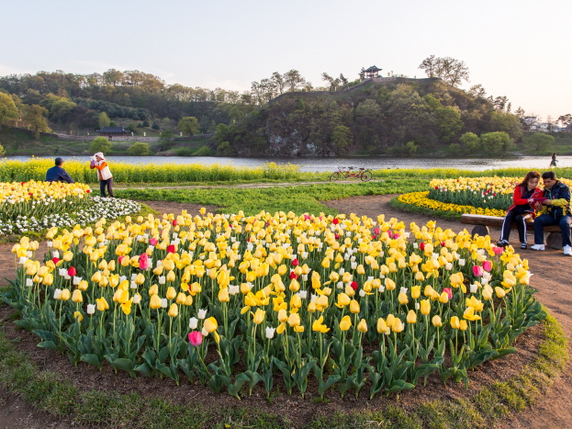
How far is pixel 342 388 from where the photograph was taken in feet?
9.76

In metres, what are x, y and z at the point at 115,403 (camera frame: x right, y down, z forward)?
(-1.16, 1.28, 2.90)

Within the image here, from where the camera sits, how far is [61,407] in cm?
290

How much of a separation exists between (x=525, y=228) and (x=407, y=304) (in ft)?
15.5

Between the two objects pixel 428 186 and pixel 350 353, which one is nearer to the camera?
pixel 350 353

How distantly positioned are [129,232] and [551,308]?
4980mm

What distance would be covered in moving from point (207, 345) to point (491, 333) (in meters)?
2.37

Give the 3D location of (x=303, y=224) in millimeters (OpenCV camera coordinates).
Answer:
(227, 132, 5640)

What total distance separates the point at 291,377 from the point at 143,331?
1.34m

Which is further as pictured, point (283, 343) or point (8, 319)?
point (8, 319)

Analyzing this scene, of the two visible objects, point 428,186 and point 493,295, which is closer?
point 493,295

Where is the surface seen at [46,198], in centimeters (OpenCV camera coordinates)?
(-508, -33, 906)

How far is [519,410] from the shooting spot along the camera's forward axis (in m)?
3.00

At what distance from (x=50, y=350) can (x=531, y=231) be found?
878 centimetres

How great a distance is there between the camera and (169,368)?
3.04 m

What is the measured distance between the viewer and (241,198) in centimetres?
1332

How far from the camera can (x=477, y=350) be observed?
3421mm

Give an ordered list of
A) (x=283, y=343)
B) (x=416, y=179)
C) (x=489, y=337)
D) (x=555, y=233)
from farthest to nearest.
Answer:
(x=416, y=179), (x=555, y=233), (x=489, y=337), (x=283, y=343)

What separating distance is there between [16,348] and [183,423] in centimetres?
189

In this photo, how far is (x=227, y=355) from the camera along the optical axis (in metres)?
3.11

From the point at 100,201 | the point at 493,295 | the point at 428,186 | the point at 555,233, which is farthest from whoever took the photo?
the point at 428,186

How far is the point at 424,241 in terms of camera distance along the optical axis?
528cm

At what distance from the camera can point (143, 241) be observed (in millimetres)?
5350
